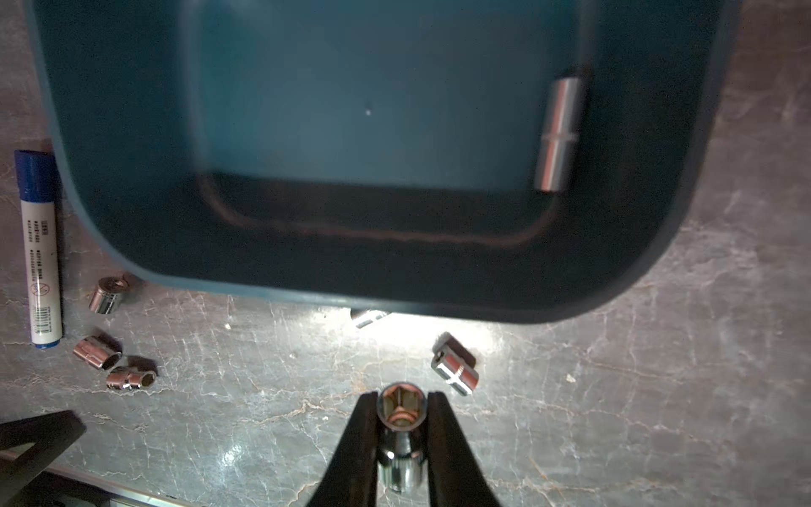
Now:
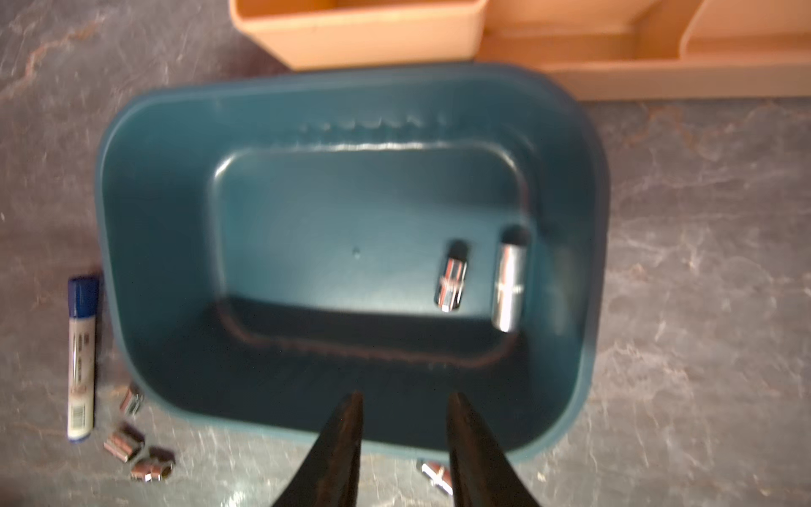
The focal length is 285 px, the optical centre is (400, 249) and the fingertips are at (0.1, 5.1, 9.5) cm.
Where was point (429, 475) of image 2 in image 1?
[446, 373]
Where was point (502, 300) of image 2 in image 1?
[550, 152]
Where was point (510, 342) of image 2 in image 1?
[554, 214]
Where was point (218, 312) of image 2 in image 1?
[199, 185]
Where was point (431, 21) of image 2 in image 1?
out of view
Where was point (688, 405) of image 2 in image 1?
[753, 291]
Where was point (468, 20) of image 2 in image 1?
out of view
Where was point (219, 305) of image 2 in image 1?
[200, 178]
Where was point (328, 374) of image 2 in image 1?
[332, 251]
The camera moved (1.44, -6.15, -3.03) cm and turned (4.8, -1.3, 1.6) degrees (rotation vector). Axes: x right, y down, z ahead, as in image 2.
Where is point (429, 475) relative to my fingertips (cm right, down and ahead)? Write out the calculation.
Same point in image 1: (446, 373)
Lens distortion: small, but non-square pixels can throw off triangulation
Depth: about 21.2 cm
Right of the camera: about 2.2 cm
Down from the camera: about 15.8 cm
Offset = (right, down, depth) - fingertips = (2.2, 15.8, 21.2) - (0.1, 5.1, 9.5) = (2.1, 10.7, 11.7) cm
Between the fingers? no
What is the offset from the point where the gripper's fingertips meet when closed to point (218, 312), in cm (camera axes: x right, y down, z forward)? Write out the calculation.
Same point in image 1: (199, 185)
Lens distortion: small, but non-square pixels can throw off triangulation
Depth: about 21.4 cm
Right of the camera: about -13.7 cm
Down from the camera: about 4.4 cm
Offset = (right, down, depth) - fingertips = (-13.7, 4.4, 21.4) - (0.1, 5.1, 9.5) = (-13.8, -0.7, 11.9) cm
Between the fingers? no
